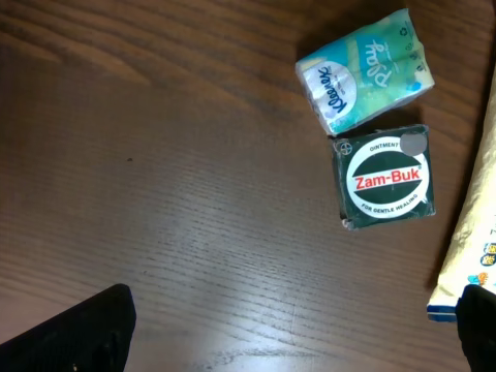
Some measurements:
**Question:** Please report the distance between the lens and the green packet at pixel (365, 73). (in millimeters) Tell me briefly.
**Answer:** 203 millimeters.

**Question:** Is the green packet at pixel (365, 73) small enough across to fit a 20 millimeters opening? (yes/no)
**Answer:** No

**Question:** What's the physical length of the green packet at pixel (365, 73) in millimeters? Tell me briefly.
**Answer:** Looks like 77 millimeters.

